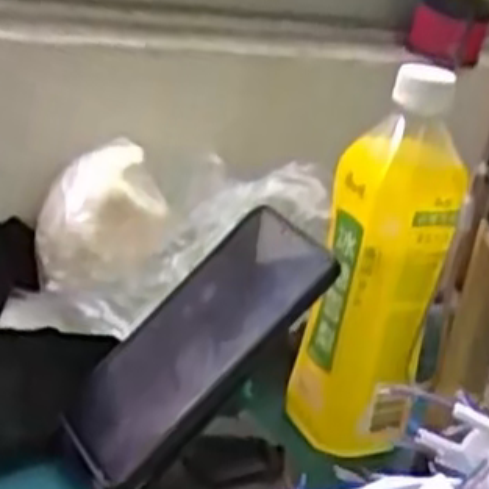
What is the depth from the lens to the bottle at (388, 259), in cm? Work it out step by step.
Edge pixels: (431, 66), (328, 455)
Real size across the line of sight ≈ 22.3 cm
Size in pixels = √((431 - 328)² + (455 - 66)²) = 402 px
Focal length ≈ 1060 px
Distance from the camera = focal length · real size / size in pixels = 1060 · 22.3 / 402 = 58.8 cm
